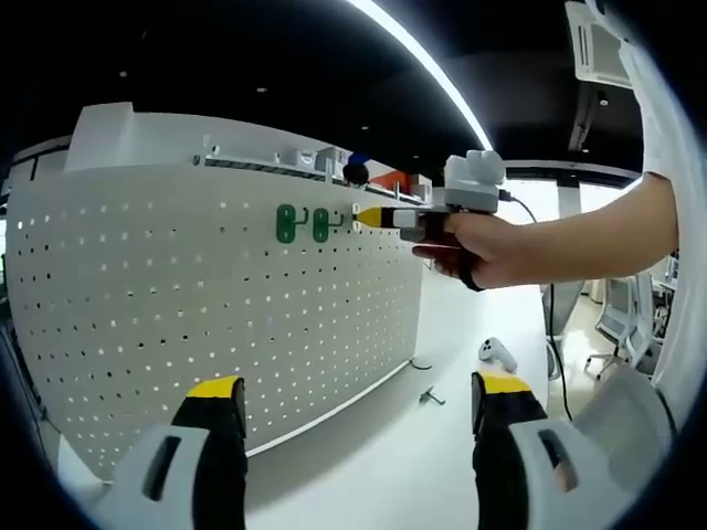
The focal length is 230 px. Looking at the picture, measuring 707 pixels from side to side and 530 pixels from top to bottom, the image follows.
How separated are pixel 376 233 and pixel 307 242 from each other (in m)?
0.138

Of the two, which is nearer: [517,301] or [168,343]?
[168,343]

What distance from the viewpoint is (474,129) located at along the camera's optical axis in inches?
96.90

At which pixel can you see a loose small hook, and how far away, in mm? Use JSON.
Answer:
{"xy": [430, 395], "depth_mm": 395}

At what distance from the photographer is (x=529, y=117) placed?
2179 mm

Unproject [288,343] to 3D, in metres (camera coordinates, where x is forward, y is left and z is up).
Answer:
(0.279, 0.087, -0.094)

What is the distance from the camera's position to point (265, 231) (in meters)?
0.241

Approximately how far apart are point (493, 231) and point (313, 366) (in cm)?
28.7

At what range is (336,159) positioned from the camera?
2.874 metres

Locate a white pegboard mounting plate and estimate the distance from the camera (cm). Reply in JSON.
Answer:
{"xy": [221, 309], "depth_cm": 21.0}

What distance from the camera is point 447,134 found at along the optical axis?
3.206 meters

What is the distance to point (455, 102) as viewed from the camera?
1921mm

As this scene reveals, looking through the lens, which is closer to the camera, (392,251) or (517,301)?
(392,251)

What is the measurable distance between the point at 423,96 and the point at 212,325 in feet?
10.591

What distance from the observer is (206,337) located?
19.8 cm

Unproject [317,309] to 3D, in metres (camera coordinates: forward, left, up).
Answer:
(0.308, 0.053, -0.053)

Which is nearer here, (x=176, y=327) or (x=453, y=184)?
(x=176, y=327)

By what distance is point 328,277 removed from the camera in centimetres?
31.7

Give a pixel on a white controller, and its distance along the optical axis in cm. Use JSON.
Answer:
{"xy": [498, 353], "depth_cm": 48.0}

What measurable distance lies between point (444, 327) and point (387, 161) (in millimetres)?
4264
